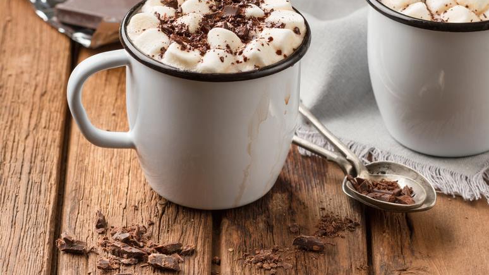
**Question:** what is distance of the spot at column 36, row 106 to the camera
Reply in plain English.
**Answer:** Estimated at 59.9cm.

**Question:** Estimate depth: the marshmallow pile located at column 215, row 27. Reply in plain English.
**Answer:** Estimated at 50.2cm.

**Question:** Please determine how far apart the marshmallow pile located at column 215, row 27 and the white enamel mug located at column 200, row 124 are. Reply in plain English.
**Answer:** Looks like 4.3cm.

